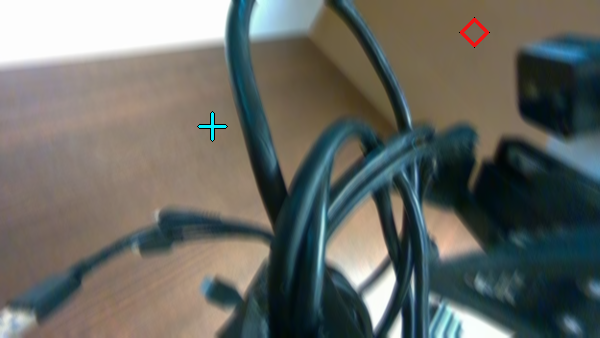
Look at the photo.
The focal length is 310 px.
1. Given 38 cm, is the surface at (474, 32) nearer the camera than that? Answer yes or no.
No
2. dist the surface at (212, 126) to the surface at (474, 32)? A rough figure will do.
~63 cm
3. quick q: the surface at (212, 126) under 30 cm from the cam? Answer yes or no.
No
